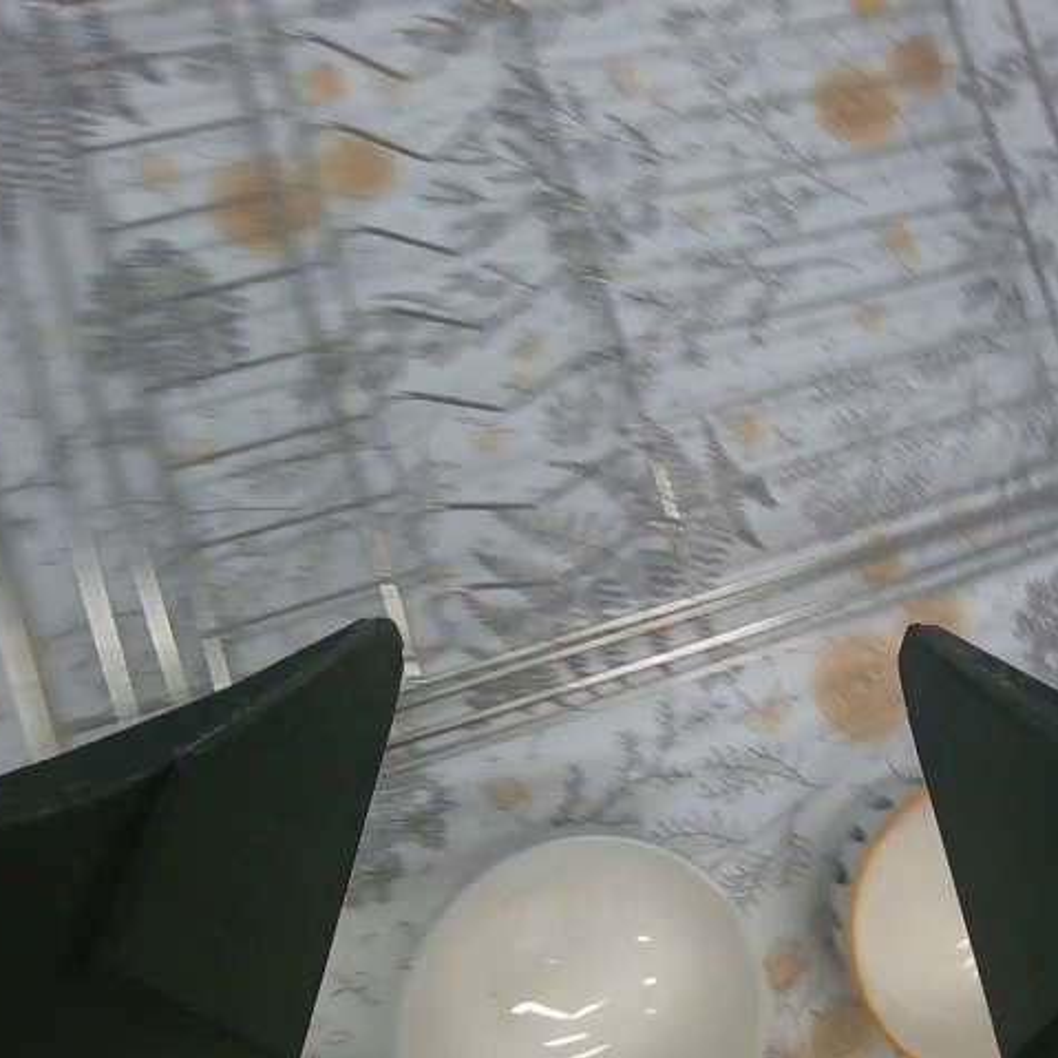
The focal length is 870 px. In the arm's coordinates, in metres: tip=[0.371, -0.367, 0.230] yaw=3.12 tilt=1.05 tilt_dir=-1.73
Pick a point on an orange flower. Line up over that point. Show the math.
Orange flower: pixel (853, 100)
Where the gripper would land: (538, 660)
Offset right in the image ≈ 0.136 m
Offset up in the image ≈ 0.256 m
Image right, in the arm's axes = (cos(yaw), sin(yaw)) = (cos(3.12), sin(3.12)) = (-1.000, 0.022)
Image up, in the arm's axes = (-sin(yaw), cos(yaw)) = (-0.022, -1.000)
Move = offset right × image right + offset up × image up = 0.136 × (-1.000, 0.022) + 0.256 × (-0.022, -1.000) = (-0.142, -0.253) m
New position = tip + move = (0.371, -0.367) + (-0.142, -0.253) = (0.229, -0.620) m
Distance to move = √((-0.142)² + (-0.253)²) = 0.290 m
Lined up before the move (within 0.02 m)? 0.290 ≥ 0.02, so no
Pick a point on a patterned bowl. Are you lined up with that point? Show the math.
Patterned bowl: pixel (902, 937)
Where the gripper would land: (538, 660)
Offset right in the image ≈ 0.145 m
Offset up in the image ≈ -0.109 m
Image right, in the arm's axes = (cos(yaw), sin(yaw)) = (cos(3.12), sin(3.12)) = (-1.000, 0.022)
Image up, in the arm's axes = (-sin(yaw), cos(yaw)) = (-0.022, -1.000)
Move = offset right × image right + offset up × image up = 0.145 × (-1.000, 0.022) + (-0.109) × (-0.022, -1.000) = (-0.143, 0.112) m
New position = tip + move = (0.371, -0.367) + (-0.143, 0.112) = (0.228, -0.255) m
Distance to move = √((-0.143)² + 0.112²) = 0.182 m
Lined up (within 0.02 m)? 0.182 ≥ 0.02, so no
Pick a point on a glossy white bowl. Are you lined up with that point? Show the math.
Glossy white bowl: pixel (593, 948)
Where the gripper would land: (538, 660)
Offset right in the image ≈ 0.024 m
Offset up in the image ≈ -0.111 m
Image right, in the arm's axes = (cos(yaw), sin(yaw)) = (cos(3.12), sin(3.12)) = (-1.000, 0.022)
Image up, in the arm's axes = (-sin(yaw), cos(yaw)) = (-0.022, -1.000)
Move = offset right × image right + offset up × image up = 0.024 × (-1.000, 0.022) + (-0.111) × (-0.022, -1.000) = (-0.022, 0.112) m
New position = tip + move = (0.371, -0.367) + (-0.022, 0.112) = (0.349, -0.255) m
Distance to move = √((-0.022)² + 0.112²) = 0.114 m
Lined up (within 0.02 m)? 0.114 ≥ 0.02, so no
